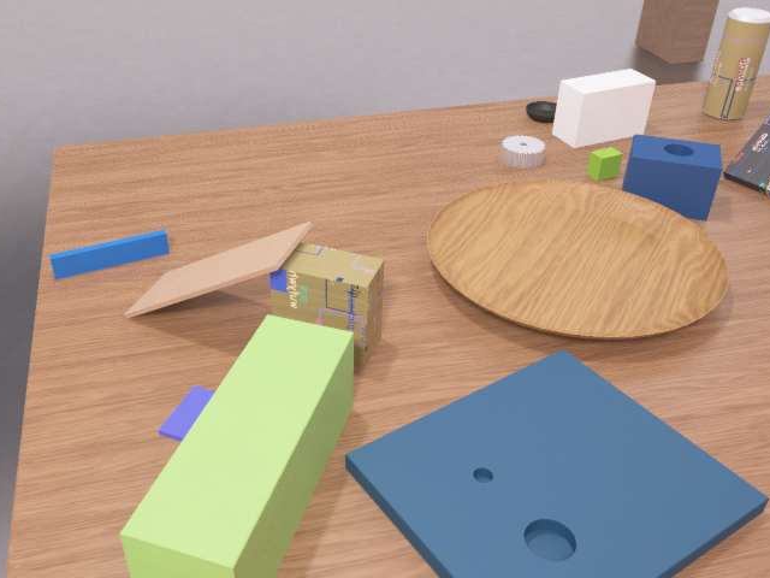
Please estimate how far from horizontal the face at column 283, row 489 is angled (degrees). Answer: 90
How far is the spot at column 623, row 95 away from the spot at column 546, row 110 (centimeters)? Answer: 12.7
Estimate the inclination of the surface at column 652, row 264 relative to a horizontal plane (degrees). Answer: 0
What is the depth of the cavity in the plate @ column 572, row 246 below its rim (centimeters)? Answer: 1.8
